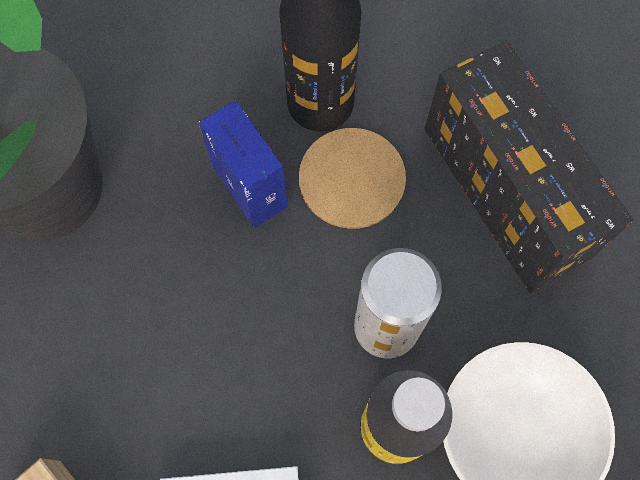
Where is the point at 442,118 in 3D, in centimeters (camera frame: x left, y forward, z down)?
(-10.0, 65.8, -9.9)

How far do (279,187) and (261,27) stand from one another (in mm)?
189

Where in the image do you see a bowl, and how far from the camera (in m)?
(528, 417), 0.629 m

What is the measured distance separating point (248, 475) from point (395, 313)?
18.0 centimetres

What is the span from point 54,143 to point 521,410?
15.96 inches

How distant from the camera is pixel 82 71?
730mm

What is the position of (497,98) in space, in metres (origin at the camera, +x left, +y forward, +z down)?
(-0.134, 0.609, -0.107)

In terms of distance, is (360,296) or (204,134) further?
(204,134)

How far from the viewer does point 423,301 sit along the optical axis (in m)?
0.525

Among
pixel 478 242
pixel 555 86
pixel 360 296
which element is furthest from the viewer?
pixel 555 86

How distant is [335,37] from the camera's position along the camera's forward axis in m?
0.575

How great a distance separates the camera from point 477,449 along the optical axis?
2.040 ft

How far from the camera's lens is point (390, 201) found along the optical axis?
686mm

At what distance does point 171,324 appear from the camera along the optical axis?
657 millimetres

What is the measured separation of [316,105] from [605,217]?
24.4cm

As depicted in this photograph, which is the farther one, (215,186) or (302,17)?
(215,186)

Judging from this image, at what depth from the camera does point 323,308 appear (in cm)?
66.1

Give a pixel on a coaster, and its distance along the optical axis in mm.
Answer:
[352,178], 692 mm

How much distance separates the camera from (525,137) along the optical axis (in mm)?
599
